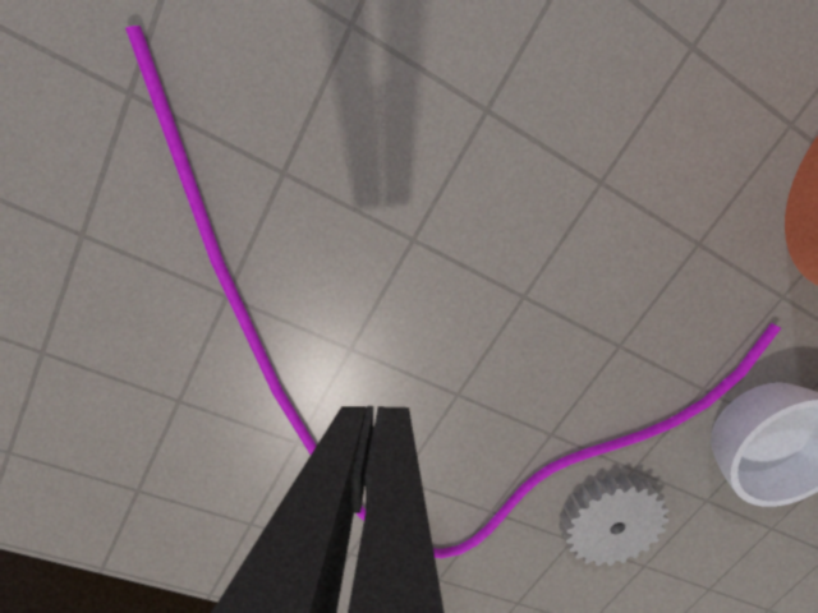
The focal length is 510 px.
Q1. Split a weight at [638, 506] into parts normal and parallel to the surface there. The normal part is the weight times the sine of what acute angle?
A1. 90 degrees

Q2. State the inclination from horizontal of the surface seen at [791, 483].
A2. 80 degrees

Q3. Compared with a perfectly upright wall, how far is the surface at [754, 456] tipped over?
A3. 90 degrees

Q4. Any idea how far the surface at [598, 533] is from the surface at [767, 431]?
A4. 88 mm

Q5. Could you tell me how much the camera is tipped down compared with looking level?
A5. 65 degrees

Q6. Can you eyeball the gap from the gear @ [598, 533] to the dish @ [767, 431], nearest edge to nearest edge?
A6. 28 mm

